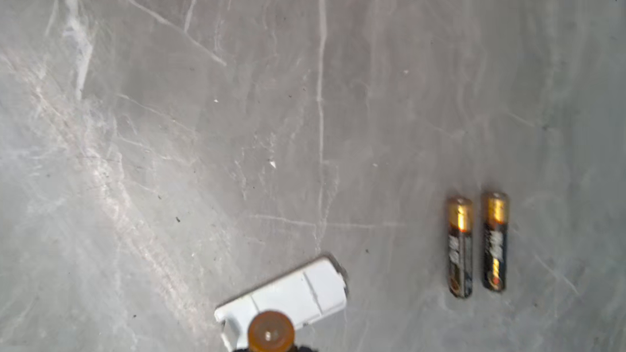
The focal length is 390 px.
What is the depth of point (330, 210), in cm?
17.9
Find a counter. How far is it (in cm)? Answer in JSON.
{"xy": [45, 113], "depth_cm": 16.4}
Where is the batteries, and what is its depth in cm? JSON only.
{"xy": [459, 246], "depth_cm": 17.6}
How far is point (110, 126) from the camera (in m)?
0.167
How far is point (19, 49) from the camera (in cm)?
16.0
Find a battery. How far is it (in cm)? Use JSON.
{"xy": [269, 343], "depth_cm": 8.7}
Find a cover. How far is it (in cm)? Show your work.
Pixel: (300, 291)
Opposite edges: (220, 335), (343, 277)
Size in pixels = √((343 − 220)² + (335 − 277)²) = 136 px
Real size ≈ 6.3 cm
Depth = focal length × real size ÷ size in pixels = 390 × 6.3 ÷ 136 = 18.1 cm
